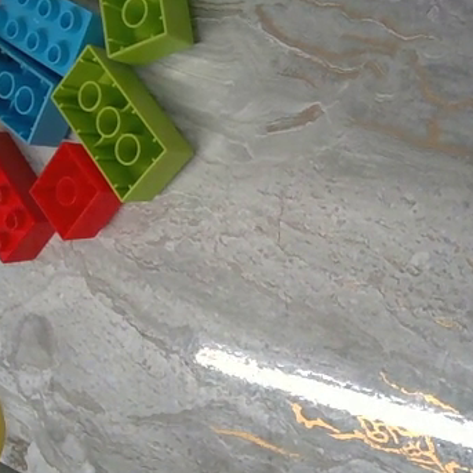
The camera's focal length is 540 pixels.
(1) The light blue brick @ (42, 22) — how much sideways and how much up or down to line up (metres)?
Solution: 0.098 left, 0.039 up
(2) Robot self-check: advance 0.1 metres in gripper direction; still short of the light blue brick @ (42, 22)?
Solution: Yep
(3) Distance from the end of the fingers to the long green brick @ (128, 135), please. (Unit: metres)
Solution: 0.148
